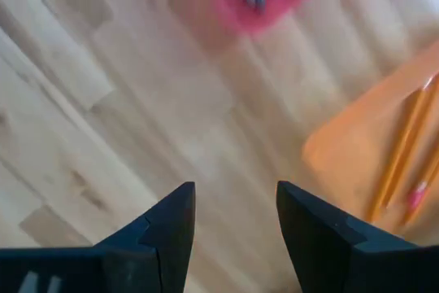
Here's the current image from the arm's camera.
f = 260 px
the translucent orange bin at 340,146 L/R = right
